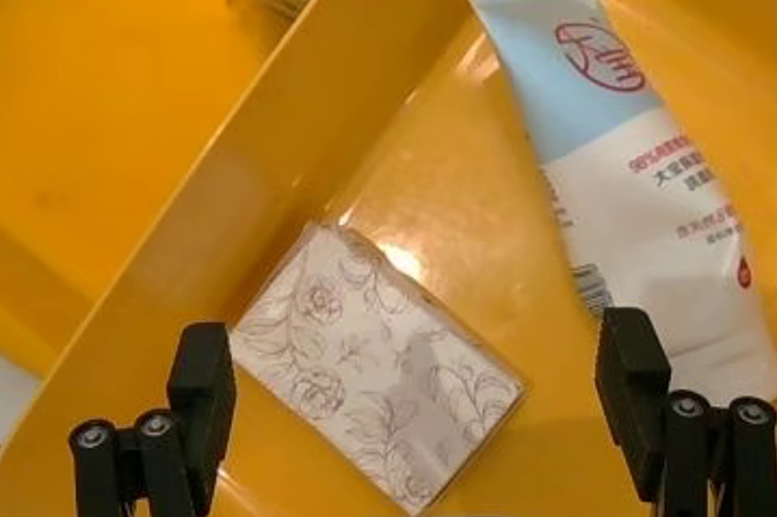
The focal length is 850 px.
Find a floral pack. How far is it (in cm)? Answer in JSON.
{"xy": [373, 370], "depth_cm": 31.6}
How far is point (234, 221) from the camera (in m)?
0.28
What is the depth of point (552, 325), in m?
0.33
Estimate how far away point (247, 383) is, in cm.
34.6
